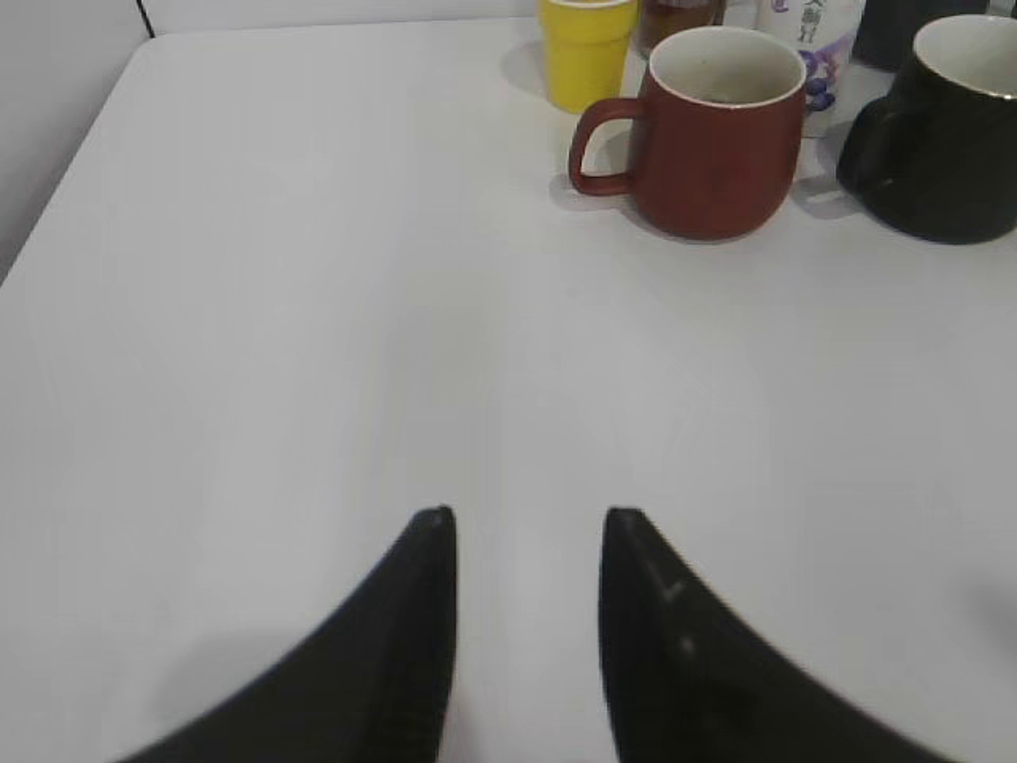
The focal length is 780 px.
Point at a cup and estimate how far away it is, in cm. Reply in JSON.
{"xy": [719, 110], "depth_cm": 36.0}
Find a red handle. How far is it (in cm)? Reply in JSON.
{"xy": [609, 110], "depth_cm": 39.7}
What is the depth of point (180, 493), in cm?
32.5
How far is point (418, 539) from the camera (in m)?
0.104
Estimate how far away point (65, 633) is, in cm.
28.6
